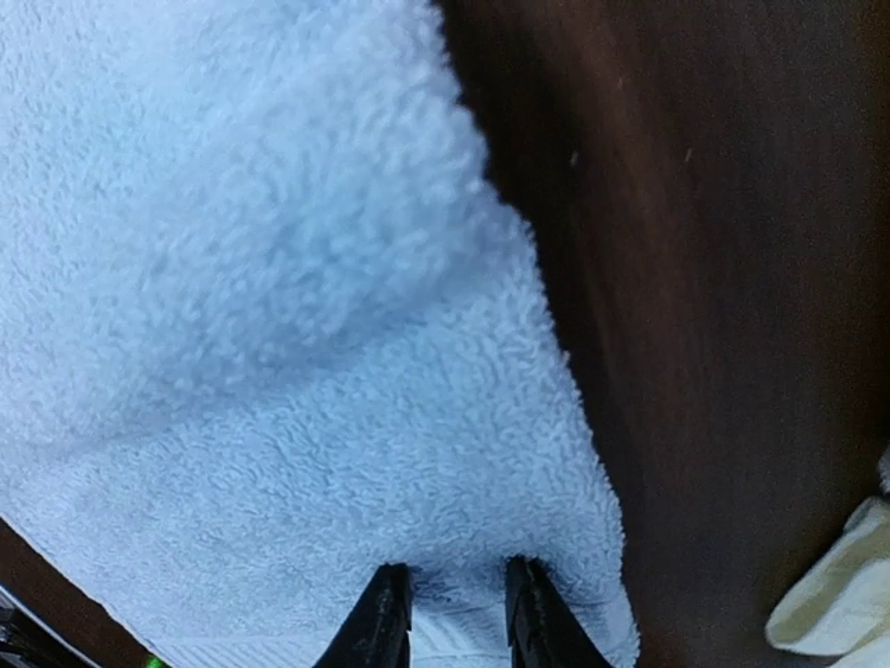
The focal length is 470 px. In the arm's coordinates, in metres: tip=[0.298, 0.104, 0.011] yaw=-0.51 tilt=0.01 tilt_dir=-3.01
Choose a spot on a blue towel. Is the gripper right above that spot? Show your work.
Blue towel: at (285, 379)
Spot straight below the gripper: (459, 583)
Error right in the image ≈ -0.026 m
Error up in the image ≈ 0.052 m
Image right, in the arm's axes = (cos(yaw), sin(yaw)) = (cos(-0.51), sin(-0.51)) = (0.873, -0.488)
Image up, in the arm's axes = (-sin(yaw), cos(yaw)) = (0.488, 0.873)
Move = error right × image right + error up × image up = -0.026 × (0.873, -0.488) + 0.052 × (0.488, 0.873) = (0.003, 0.058) m
Goal = tip + move = (0.298, 0.104) + (0.003, 0.058) = (0.301, 0.162) m
Length of the move = √(0.003² + 0.058²) = 0.058 m
Lined up (within 0.02 m)? 0.058 ≥ 0.02, so no
